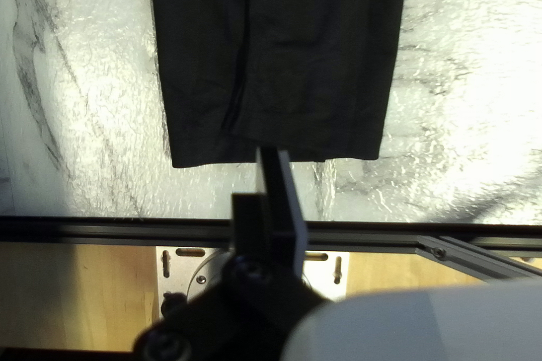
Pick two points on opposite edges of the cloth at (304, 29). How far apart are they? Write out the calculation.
Physical size: about 19.9 cm
Endpoints: (155, 29), (398, 29)
Size in pixels = 398 - 155 = 243 px
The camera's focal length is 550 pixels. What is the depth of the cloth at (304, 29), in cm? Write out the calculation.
Depth = focal length * physical size / size in pixels = 550 * 19.9 / 243 = 45.0 cm
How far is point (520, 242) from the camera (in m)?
0.494
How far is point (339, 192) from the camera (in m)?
0.500
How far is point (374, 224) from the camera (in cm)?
50.8
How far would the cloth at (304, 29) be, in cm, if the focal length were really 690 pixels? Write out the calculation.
Depth = focal length * physical size / size in pixels = 690 * 19.9 / 243 = 56.5 cm
